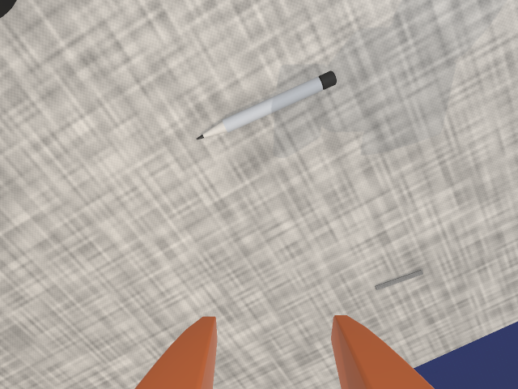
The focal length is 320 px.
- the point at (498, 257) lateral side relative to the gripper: right
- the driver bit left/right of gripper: right
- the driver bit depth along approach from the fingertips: 12.9 cm
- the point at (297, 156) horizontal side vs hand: right
